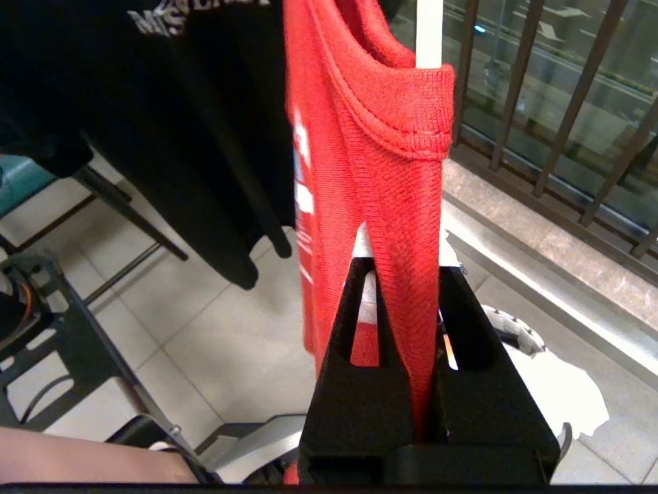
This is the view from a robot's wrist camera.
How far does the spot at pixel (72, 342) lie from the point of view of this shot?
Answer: around 51.0 centimetres
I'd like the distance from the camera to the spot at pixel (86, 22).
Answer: around 47.0 centimetres
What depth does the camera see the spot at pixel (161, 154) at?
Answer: around 59.5 centimetres
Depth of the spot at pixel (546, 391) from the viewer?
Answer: around 79.4 centimetres
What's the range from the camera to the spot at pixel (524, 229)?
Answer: around 107.2 centimetres
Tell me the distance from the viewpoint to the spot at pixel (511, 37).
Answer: around 87.3 centimetres
